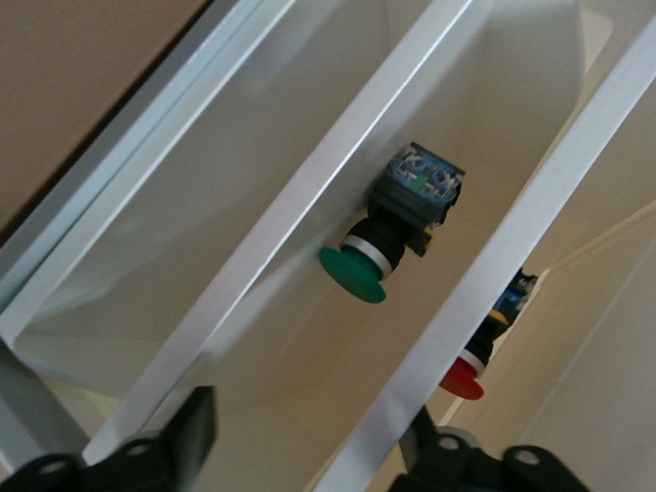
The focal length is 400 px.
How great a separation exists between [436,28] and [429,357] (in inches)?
4.55

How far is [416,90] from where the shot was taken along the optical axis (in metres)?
0.159

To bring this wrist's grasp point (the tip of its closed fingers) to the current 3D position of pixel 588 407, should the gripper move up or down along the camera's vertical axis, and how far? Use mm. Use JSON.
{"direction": "down", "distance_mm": 23}

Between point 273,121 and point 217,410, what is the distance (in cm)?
15.8

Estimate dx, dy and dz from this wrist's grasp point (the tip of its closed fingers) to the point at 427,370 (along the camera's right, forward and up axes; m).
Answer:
(0.040, -0.044, 0.026)

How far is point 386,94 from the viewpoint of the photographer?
139mm

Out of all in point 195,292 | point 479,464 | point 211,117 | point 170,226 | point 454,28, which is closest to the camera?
point 479,464

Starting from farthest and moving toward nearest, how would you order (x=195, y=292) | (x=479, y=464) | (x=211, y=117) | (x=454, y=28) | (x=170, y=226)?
(x=195, y=292) > (x=170, y=226) > (x=211, y=117) > (x=454, y=28) > (x=479, y=464)

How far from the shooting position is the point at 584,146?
126mm

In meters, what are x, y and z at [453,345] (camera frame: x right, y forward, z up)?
(0.037, 0.121, -0.029)

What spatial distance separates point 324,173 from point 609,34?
14.9 centimetres

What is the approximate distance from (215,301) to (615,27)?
0.667ft

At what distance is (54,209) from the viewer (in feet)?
0.502

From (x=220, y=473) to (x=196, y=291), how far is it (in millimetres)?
110

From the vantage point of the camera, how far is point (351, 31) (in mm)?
219

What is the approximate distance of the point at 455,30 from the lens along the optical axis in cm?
15.6

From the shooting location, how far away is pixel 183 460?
4.94 inches

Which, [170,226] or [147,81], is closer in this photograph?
[147,81]

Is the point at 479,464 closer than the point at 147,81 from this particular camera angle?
Yes

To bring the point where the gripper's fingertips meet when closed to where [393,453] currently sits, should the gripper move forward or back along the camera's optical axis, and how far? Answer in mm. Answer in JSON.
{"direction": "forward", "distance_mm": 36}

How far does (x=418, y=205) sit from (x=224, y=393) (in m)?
0.133

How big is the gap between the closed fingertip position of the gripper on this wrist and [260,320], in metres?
0.040

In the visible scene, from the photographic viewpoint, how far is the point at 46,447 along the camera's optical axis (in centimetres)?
14.4

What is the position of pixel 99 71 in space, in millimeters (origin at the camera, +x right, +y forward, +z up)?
(-85, 145, 66)

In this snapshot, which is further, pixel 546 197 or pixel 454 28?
pixel 454 28

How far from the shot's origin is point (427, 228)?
0.196m

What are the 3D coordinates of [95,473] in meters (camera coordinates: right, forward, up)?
(-0.063, 0.106, -0.060)
